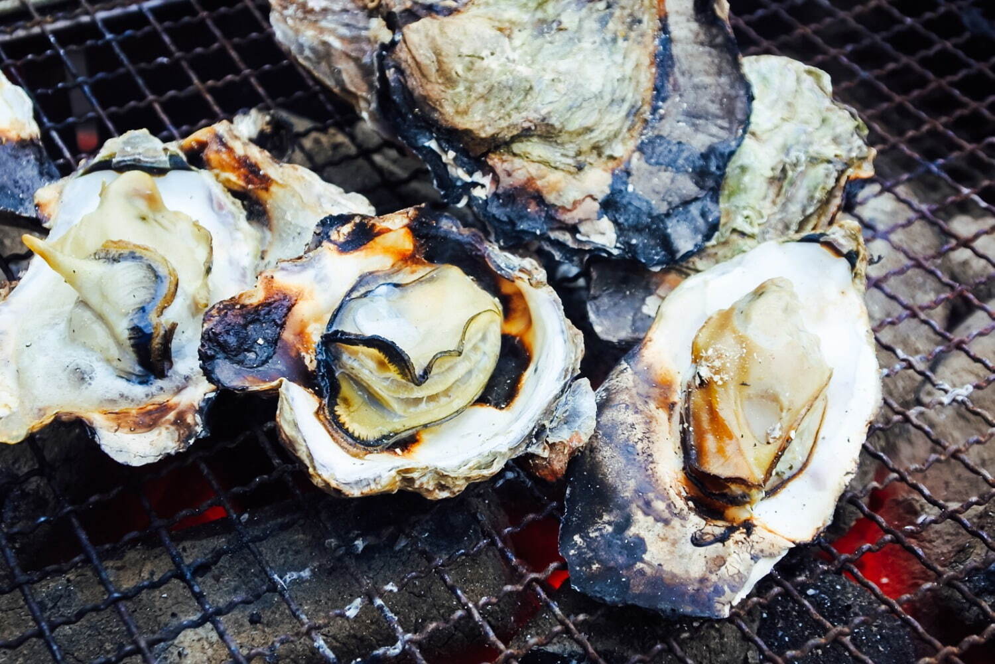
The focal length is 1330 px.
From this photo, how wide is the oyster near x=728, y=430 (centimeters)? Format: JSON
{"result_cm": 6.5}

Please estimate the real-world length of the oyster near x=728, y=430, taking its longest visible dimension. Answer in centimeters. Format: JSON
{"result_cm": 11.5}

